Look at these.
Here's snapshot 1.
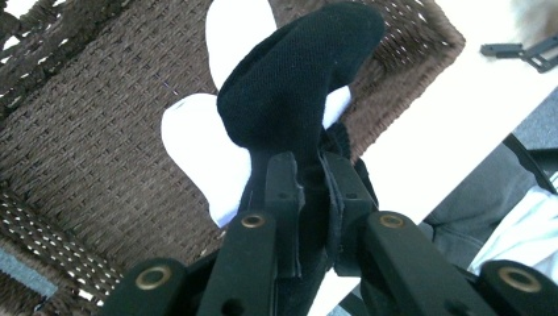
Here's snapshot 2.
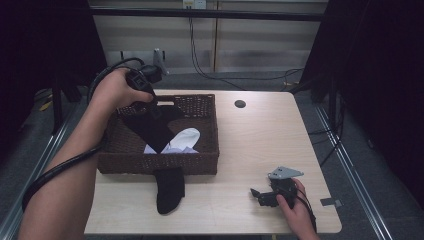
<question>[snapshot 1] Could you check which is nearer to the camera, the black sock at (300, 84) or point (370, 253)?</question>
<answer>Point (370, 253) is closer to the camera.</answer>
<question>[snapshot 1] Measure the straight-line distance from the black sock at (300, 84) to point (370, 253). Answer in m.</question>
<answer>0.062 metres</answer>
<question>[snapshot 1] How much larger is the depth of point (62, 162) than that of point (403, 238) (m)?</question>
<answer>I'd say 0.229 metres.</answer>
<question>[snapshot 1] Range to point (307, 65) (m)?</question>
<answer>Close to 0.102 metres.</answer>
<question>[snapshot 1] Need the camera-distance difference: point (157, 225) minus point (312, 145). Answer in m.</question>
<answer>Roughly 0.202 metres farther from the camera.</answer>
